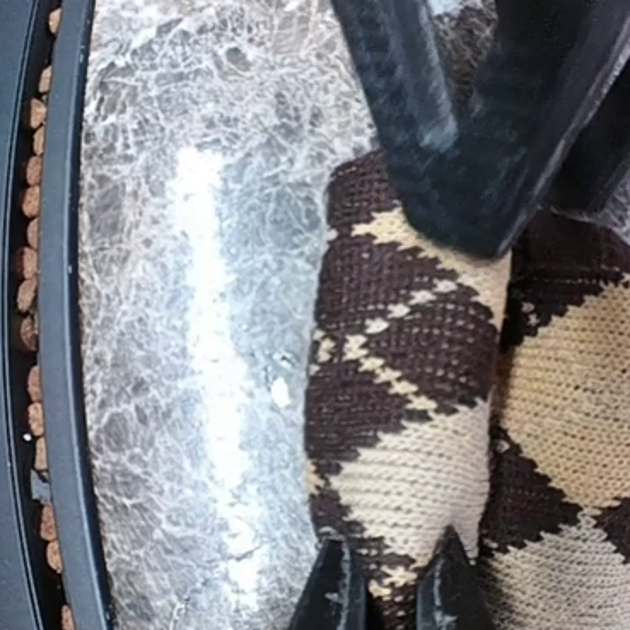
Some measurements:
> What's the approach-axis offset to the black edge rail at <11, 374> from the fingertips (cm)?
I'd say 4.0 centimeters.
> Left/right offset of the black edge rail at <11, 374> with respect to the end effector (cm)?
Something like 8.5 centimeters to the left.
